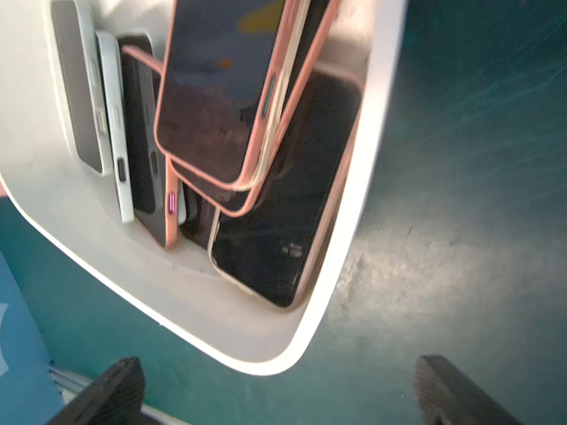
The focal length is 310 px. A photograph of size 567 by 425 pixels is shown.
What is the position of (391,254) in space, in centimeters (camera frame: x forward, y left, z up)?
(20.8, -7.1, -2.6)

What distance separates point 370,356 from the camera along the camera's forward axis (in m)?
0.243

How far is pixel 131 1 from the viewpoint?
0.785 feet

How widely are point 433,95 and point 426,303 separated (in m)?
0.122

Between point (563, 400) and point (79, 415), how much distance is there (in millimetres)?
249

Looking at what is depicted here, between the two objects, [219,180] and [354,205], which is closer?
[354,205]

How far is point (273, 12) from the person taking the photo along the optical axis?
139 mm

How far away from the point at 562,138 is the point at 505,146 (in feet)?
0.071

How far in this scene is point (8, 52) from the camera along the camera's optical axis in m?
0.251

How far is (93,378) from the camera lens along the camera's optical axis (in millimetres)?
563

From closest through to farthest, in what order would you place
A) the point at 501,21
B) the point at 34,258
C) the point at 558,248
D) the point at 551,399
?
the point at 501,21 → the point at 558,248 → the point at 551,399 → the point at 34,258

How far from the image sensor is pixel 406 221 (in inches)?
7.73

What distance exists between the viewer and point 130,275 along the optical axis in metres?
0.241

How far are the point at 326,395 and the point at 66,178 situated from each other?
30.1 centimetres

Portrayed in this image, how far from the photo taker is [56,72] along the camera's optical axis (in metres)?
0.275

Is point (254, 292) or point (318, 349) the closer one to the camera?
point (254, 292)

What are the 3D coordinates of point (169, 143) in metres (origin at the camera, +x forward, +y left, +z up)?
(0.192, 0.072, 0.041)

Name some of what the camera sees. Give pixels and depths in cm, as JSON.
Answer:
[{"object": "pink-cased phone", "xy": [228, 66], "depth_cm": 15.7}]
